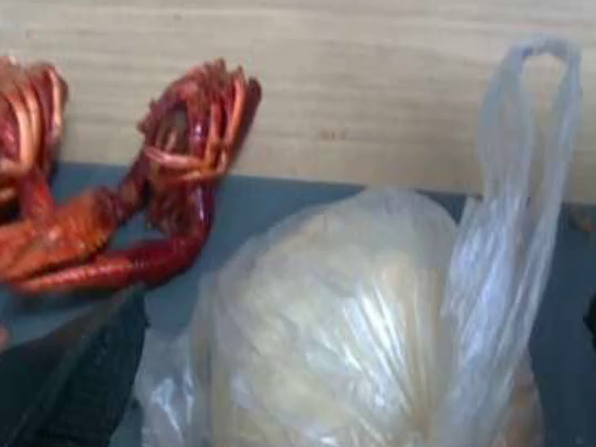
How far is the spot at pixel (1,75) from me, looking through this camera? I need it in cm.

18 cm

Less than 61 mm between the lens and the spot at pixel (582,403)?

No

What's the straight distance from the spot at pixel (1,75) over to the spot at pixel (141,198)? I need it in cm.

6 cm

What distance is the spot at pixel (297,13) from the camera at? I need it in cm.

26 cm

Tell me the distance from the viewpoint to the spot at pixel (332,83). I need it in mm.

230 mm

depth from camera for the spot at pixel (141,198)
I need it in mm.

184 mm

